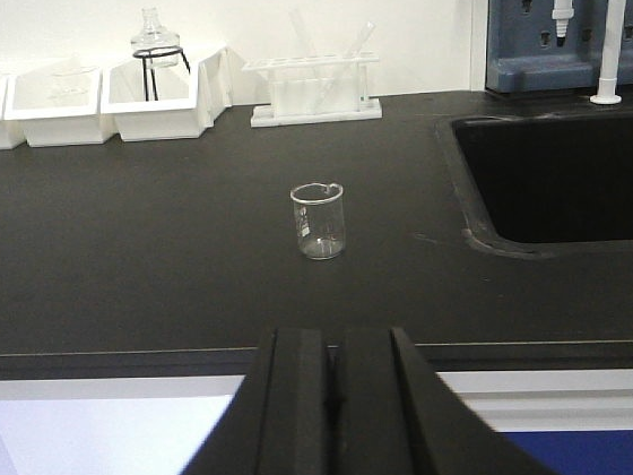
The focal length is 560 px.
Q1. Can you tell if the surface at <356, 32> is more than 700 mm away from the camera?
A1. Yes

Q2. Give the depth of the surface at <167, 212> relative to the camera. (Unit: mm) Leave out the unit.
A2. 640

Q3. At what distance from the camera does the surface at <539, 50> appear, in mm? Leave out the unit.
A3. 967

